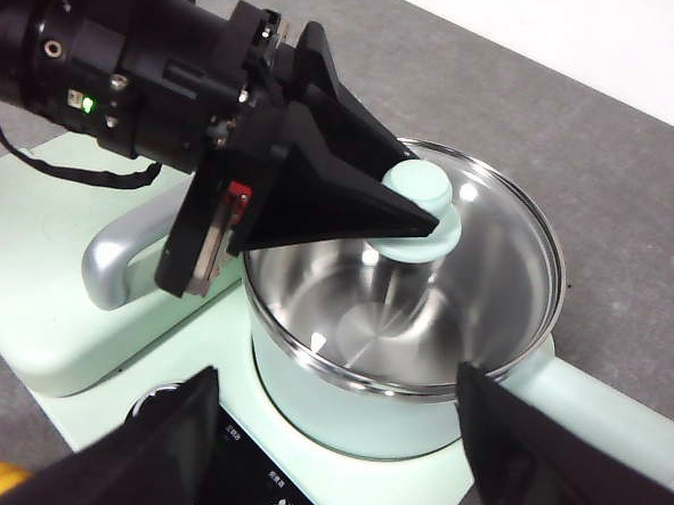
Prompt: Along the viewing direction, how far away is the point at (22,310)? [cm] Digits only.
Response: 27.9

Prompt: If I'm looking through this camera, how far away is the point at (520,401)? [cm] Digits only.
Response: 10.0

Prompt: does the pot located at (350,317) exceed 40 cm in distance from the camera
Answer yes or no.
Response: no

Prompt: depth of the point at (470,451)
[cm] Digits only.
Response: 11.0

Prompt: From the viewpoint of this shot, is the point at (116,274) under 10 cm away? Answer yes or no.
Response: no

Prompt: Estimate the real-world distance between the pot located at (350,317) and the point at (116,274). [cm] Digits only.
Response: 13.3

